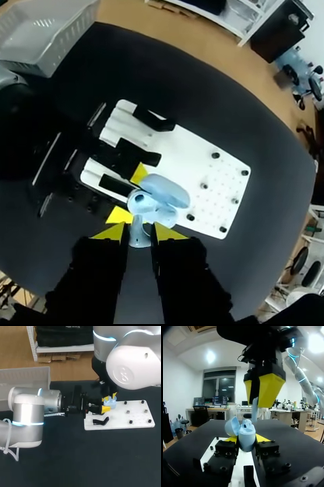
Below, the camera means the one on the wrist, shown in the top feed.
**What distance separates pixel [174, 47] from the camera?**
312 mm

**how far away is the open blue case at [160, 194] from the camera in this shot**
139 mm

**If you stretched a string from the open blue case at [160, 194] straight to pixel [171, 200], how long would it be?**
11 mm

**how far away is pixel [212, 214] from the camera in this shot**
293 mm

